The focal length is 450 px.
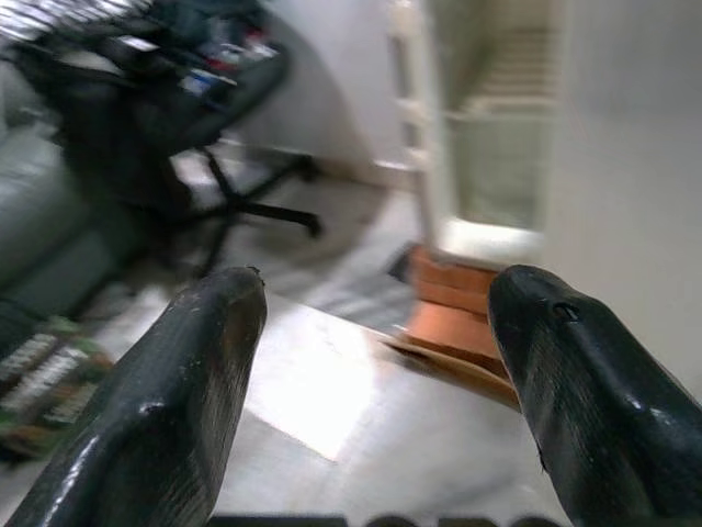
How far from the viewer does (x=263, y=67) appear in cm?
104.8

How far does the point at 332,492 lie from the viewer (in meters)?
0.807

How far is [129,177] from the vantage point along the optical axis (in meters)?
1.015

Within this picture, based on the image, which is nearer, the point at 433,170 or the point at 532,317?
the point at 532,317

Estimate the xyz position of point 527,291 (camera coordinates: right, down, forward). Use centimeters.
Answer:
(3.3, 0.6, 8.6)

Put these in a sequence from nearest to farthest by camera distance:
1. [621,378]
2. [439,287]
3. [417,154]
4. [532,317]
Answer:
[621,378], [532,317], [417,154], [439,287]

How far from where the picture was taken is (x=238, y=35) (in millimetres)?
1052

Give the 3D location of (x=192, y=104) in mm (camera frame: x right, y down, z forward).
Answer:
(-339, -330, 939)

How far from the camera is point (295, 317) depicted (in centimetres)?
108.1

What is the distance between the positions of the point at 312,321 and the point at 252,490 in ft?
1.233

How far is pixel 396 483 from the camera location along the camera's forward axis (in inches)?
31.30

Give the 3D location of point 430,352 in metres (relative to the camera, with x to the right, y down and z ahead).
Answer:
(0.149, 0.177, 0.876)

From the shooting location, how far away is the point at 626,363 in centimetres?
6.2

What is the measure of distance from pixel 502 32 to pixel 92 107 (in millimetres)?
808

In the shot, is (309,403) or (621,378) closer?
(621,378)

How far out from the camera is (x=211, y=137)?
101.0 cm

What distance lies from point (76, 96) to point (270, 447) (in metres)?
0.801

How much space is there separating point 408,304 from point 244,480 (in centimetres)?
49.3

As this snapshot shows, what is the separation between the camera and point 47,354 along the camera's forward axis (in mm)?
1032

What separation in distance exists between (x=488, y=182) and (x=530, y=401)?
2.441 ft

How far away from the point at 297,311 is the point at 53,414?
59.7 cm

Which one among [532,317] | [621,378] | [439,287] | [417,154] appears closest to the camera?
[621,378]

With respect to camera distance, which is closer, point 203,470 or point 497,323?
point 203,470
